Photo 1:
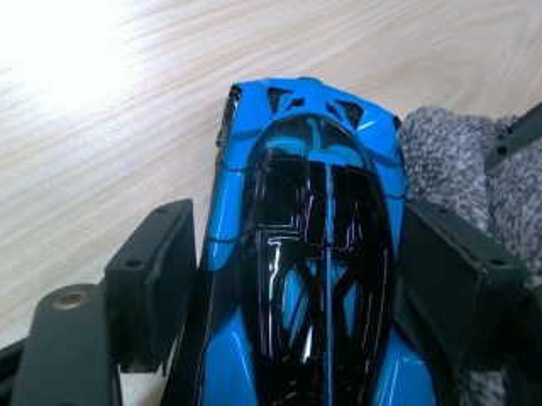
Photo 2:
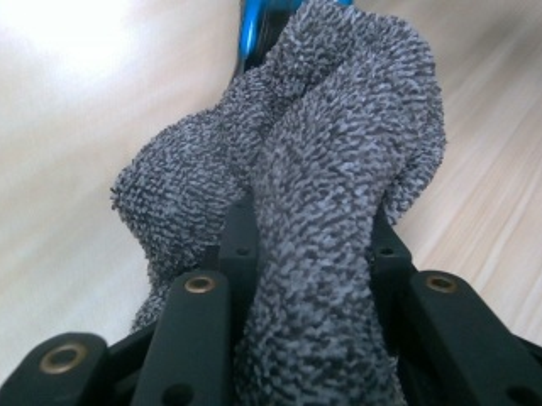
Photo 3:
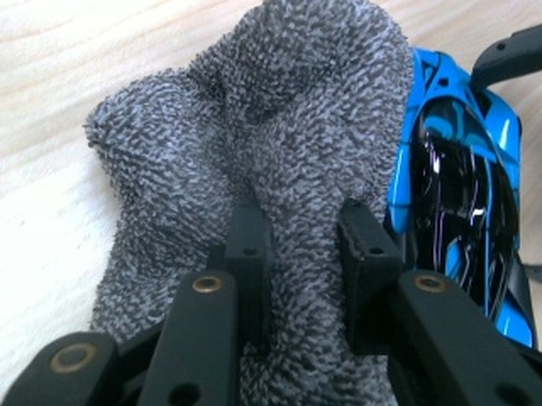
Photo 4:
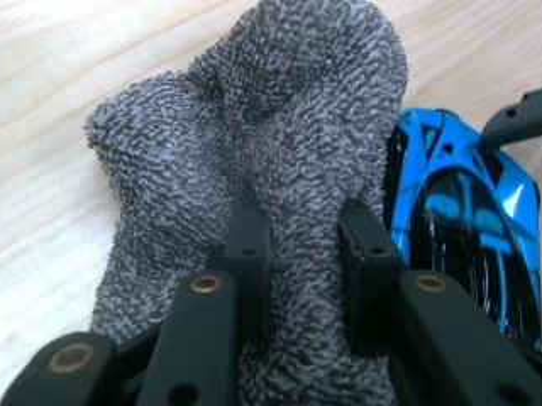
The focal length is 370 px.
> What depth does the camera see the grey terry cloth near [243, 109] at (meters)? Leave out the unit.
0.092
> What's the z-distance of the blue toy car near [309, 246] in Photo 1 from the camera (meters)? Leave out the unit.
0.084
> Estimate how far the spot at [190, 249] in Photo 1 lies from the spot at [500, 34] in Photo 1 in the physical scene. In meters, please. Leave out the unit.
0.262
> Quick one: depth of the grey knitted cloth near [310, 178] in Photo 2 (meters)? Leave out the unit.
0.075
